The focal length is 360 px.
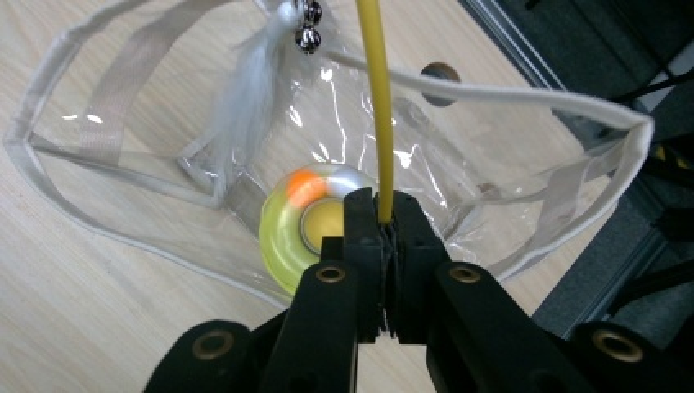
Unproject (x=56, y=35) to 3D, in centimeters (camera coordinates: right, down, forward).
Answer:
(-25.9, -14.4, 31.6)

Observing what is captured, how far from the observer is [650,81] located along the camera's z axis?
1.199 meters

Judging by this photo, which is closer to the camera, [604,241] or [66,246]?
[66,246]

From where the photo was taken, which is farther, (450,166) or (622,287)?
(622,287)

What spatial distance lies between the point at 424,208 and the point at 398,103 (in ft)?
0.369

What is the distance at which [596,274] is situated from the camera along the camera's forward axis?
3.635ft

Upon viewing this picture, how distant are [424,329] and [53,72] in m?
0.253

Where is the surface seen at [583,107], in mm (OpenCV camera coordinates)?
(115, -43, 171)

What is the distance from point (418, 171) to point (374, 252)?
30.0cm

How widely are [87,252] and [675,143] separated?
4.994ft

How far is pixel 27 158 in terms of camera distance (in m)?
0.201

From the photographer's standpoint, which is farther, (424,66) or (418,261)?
(424,66)

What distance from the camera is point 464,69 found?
391mm

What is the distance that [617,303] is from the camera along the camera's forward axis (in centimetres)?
110.3

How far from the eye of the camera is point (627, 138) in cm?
17.2

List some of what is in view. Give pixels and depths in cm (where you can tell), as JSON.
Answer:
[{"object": "orange ball", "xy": [306, 187]}, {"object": "white feather", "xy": [244, 105], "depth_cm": 34.0}, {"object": "thin yellow wand", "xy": [382, 123]}]

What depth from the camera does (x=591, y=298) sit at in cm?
109.9

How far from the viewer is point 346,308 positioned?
2.46 inches
